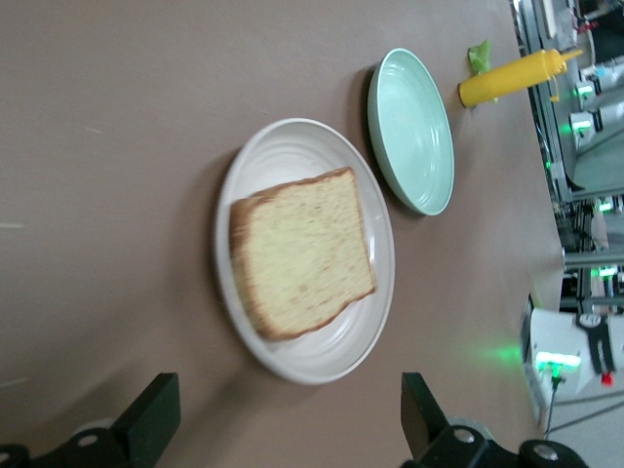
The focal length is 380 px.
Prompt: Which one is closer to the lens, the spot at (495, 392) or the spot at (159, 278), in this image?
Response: the spot at (159, 278)

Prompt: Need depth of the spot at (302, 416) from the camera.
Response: approximately 29.1 cm

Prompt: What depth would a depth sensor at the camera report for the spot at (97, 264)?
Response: approximately 19.4 cm

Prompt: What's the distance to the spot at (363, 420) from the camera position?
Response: approximately 34.9 cm

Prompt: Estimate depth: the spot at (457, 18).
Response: approximately 72.0 cm

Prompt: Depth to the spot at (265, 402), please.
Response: approximately 26.6 cm

